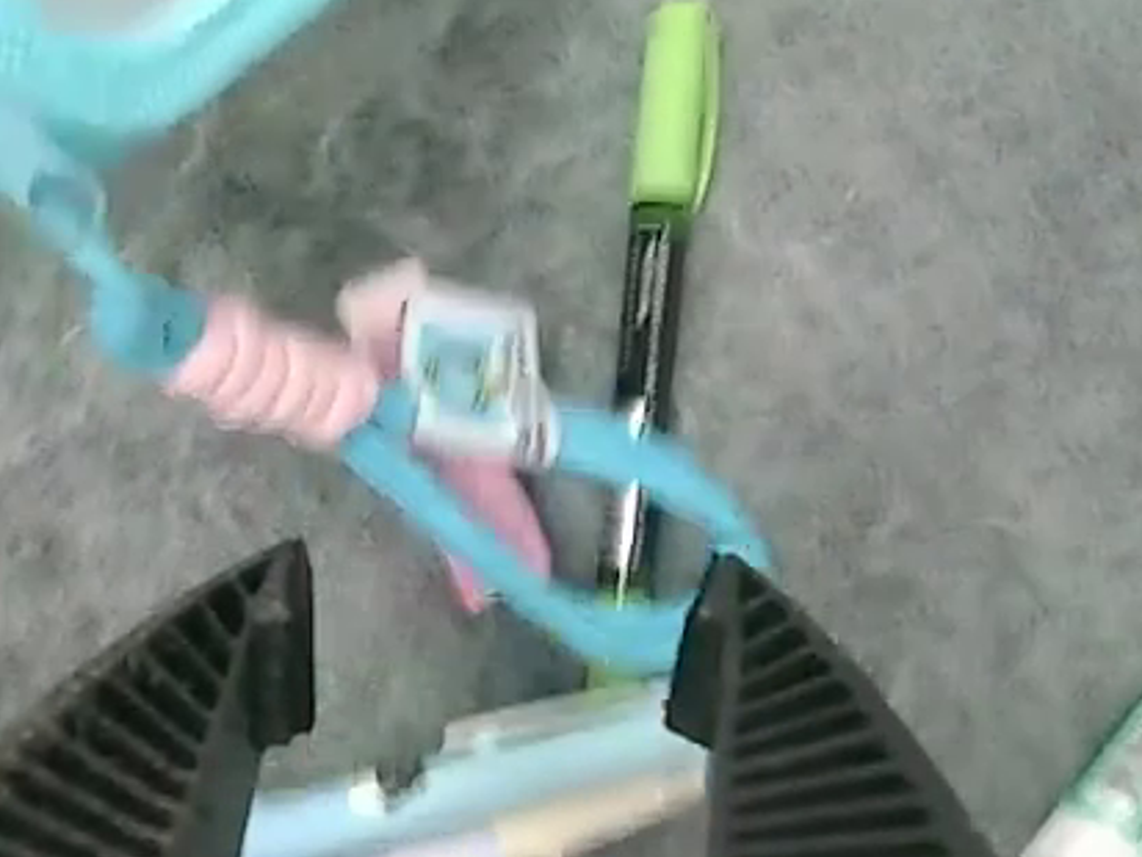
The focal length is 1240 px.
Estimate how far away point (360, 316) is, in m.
0.215
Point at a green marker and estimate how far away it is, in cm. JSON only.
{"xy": [681, 70], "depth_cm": 24.1}
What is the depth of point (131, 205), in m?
0.222
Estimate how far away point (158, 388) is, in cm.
21.7
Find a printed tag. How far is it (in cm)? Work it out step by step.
Position in the image: (471, 369)
Opposite edges: (479, 294), (479, 454)
Span in the image = 454 - 294 = 160 px
Physical span ≈ 2.8 cm
Distance from the camera = focal length × physical span / span in the image = 1240 × 2.8 / 160 = 21.7 cm
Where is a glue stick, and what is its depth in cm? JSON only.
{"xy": [1129, 816], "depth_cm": 22.7}
